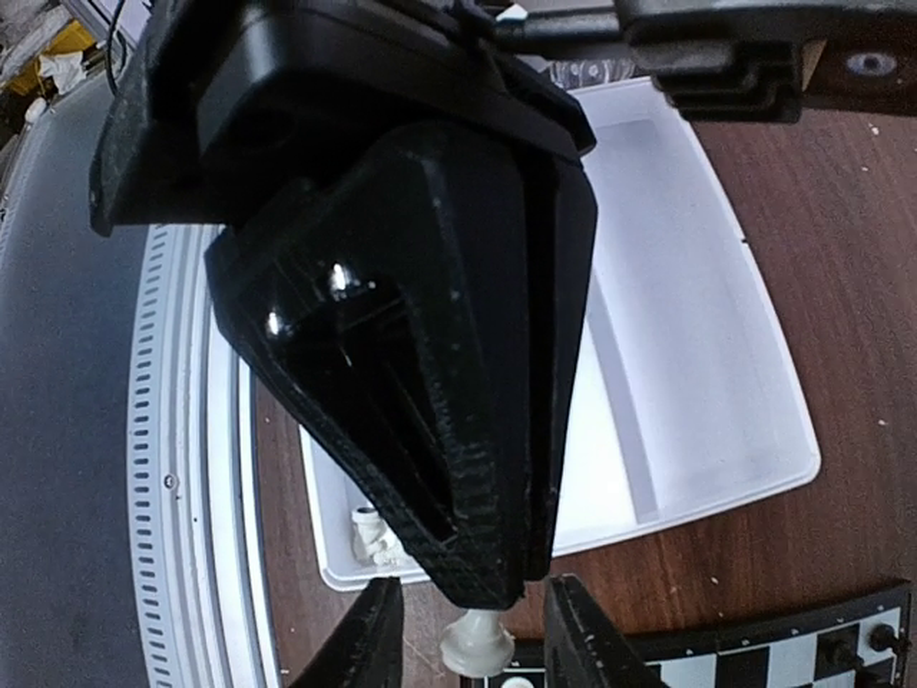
(1) Work out how much the end effector should move sideways and vertically to point at the white pawn at pixel x=476, y=645.
Solution: Right by 0.1 centimeters, down by 0.5 centimeters.
(2) From the tips of the fingers, how far forward along the approach axis is the white tray at pixel x=692, y=426?
a. 15.1 centimeters
b. 24.3 centimeters
c. 9.4 centimeters
d. 39.2 centimeters
Solution: a
(3) Depth to the white pawn at pixel x=476, y=645, please.
a. 12.6 centimeters
b. 8.6 centimeters
c. 18.3 centimeters
Solution: b
(4) Please report the left/right offset of the white tray at pixel x=692, y=426 from the gripper.
a. right by 12.7 centimeters
b. left by 12.7 centimeters
Solution: a
